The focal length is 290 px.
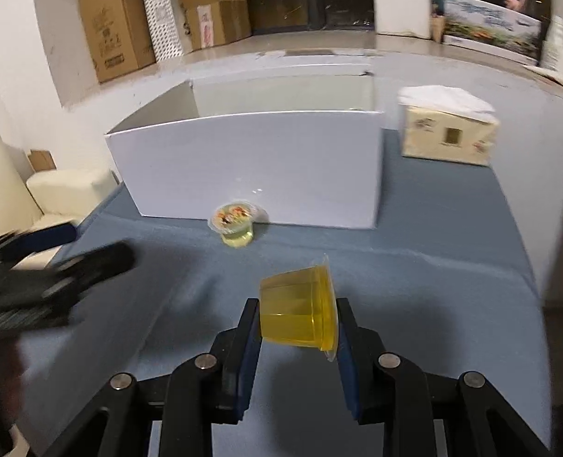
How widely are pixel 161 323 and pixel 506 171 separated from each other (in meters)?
0.641

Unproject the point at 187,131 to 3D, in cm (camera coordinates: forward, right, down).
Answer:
(23.3, -8.3, -8.6)

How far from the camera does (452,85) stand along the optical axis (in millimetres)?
385

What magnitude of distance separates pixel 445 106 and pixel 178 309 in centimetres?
37.6

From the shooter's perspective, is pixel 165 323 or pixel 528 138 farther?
pixel 528 138

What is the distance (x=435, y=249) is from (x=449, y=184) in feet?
0.392

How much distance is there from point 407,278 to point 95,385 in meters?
0.284

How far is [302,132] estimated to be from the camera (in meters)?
0.212

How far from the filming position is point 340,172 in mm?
230

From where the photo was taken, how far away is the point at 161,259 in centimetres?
27.6

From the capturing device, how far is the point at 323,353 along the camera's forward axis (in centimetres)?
18.6

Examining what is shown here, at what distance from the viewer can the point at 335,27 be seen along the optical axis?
808 millimetres

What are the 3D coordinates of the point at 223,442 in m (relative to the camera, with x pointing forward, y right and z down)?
(0.145, -0.040, 0.139)

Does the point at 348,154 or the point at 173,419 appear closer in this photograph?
the point at 173,419

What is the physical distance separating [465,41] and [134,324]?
35.11 inches

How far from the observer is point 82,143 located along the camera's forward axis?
75.3 cm

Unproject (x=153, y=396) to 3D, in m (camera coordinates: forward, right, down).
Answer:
(0.063, -0.036, 0.046)

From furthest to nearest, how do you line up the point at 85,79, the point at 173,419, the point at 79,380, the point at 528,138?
the point at 85,79, the point at 528,138, the point at 79,380, the point at 173,419

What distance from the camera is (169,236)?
29.9 centimetres

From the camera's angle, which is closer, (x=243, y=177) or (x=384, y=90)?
(x=243, y=177)

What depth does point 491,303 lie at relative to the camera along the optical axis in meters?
0.185

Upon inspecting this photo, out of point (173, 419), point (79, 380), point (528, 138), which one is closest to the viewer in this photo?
point (173, 419)

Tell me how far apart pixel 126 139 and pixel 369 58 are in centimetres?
39.8
